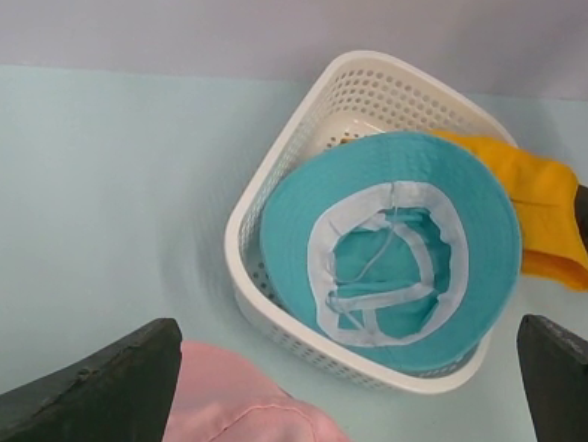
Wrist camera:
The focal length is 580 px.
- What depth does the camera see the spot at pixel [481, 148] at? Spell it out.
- Five hundred eighty-five millimetres.
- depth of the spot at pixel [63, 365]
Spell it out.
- Four hundred fifty-nine millimetres.
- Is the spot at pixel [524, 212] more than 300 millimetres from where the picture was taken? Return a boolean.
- True
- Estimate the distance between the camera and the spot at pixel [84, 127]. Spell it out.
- Five hundred eighty millimetres.
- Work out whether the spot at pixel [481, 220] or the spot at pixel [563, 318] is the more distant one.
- The spot at pixel [563, 318].
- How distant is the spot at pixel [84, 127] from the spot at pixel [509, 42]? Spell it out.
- Five hundred twelve millimetres.
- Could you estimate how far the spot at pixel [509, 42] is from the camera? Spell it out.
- Seven hundred twenty-eight millimetres.
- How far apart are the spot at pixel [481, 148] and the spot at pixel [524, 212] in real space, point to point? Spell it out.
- Ninety-two millimetres.
